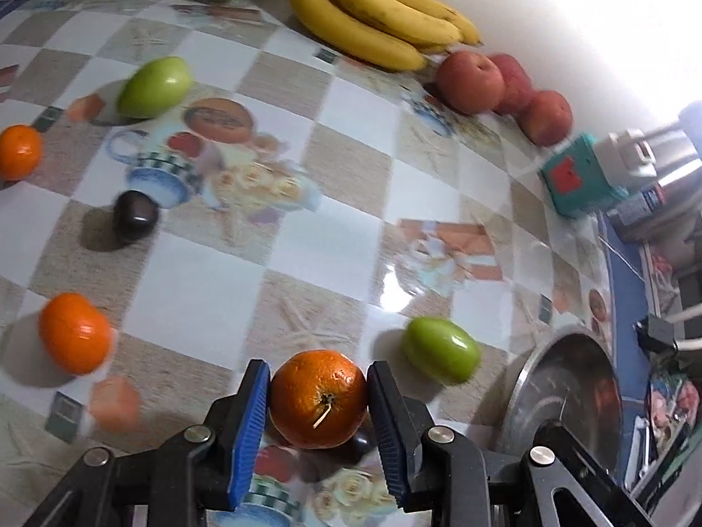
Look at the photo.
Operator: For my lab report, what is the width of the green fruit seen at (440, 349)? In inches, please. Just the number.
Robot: 1.4
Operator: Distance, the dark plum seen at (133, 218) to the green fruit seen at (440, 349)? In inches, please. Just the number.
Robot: 7.3
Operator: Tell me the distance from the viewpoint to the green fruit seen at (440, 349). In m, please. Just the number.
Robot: 0.188
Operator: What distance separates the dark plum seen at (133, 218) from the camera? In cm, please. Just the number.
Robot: 16.3
